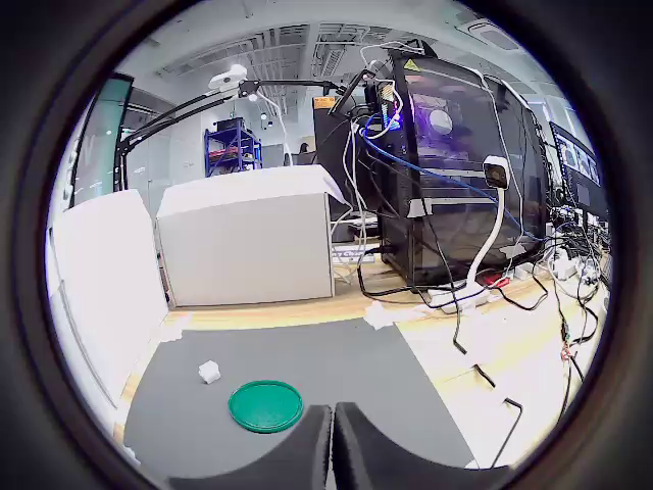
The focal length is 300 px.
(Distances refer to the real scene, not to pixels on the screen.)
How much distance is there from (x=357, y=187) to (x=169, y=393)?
57.9cm

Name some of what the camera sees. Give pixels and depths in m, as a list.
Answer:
- white terminal [208,371]: 0.300 m
- green lid [265,405]: 0.263 m

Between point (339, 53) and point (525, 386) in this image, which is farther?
point (339, 53)

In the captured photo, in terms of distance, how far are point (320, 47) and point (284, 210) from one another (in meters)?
4.204

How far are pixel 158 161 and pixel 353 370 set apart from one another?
459.2 cm

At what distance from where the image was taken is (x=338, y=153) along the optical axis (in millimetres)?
630

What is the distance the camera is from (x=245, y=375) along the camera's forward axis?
32.3cm

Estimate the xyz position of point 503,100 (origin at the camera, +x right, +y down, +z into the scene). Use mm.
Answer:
(417, -367, 422)

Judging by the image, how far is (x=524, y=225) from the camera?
519 millimetres

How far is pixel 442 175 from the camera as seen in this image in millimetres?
461

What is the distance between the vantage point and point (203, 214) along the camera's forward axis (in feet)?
1.516

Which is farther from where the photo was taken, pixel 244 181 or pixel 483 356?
pixel 244 181

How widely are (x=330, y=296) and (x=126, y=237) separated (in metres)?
0.407

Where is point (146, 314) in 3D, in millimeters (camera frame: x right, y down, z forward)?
(-331, 112, 396)

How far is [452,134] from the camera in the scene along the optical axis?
17.27 inches

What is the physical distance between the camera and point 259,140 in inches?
184.76

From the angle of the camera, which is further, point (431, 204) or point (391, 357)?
point (431, 204)

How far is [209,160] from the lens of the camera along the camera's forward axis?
4108 mm
